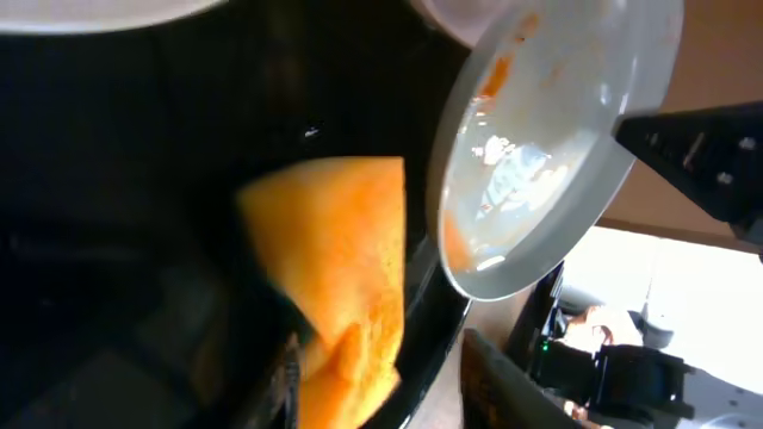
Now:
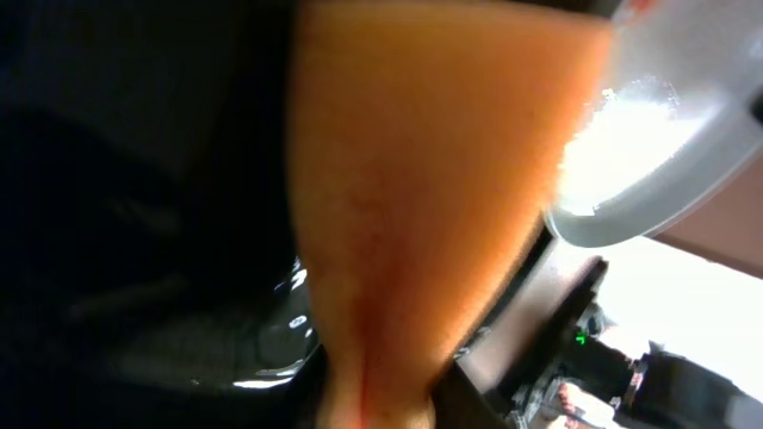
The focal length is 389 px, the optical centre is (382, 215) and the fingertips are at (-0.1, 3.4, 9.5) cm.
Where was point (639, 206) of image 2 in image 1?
[547, 237]
